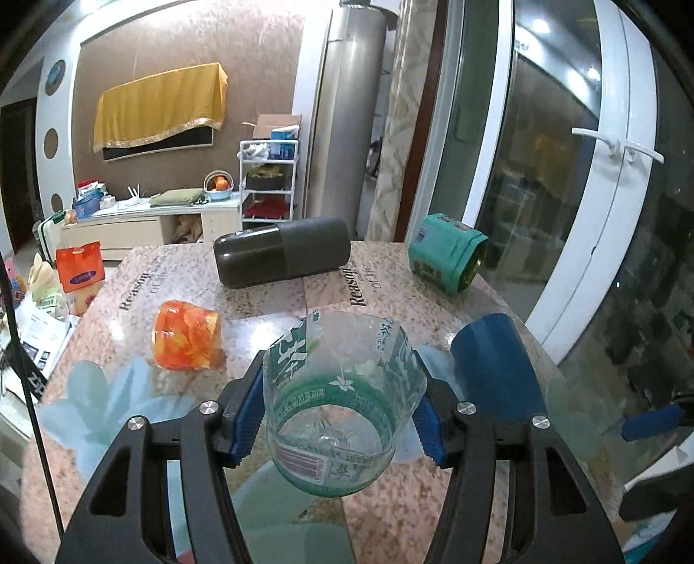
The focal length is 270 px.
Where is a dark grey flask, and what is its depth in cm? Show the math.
Pixel: (282, 252)
Edge pixels: (278, 222), (288, 280)
Size in the image = √((288 - 278)² + (280 - 222)²) = 59 px
True size ≈ 7.6 cm
Distance from the camera = focal length × true size / size in the image = 270 × 7.6 / 59 = 34.8 cm
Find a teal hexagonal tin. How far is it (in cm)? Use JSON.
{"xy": [447, 256], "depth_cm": 34.7}
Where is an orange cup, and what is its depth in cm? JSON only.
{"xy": [186, 334], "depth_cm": 19.0}
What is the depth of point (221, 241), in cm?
30.1
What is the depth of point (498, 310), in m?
0.371
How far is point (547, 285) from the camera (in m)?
0.583
